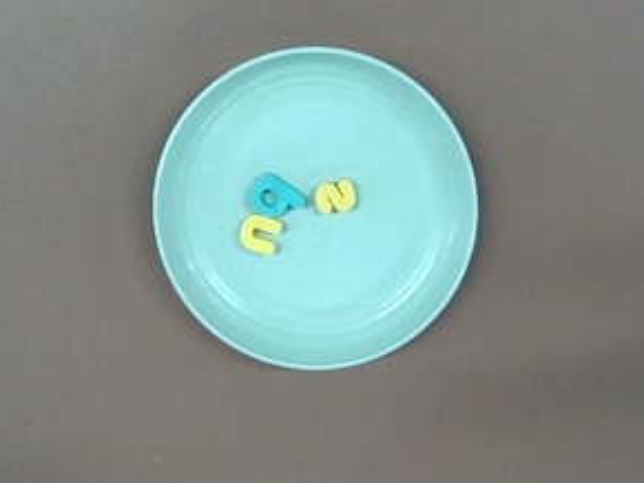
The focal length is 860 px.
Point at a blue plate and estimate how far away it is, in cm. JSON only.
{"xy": [357, 280], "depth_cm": 55.5}
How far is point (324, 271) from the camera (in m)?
0.55
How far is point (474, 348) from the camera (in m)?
0.57
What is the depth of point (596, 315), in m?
0.56
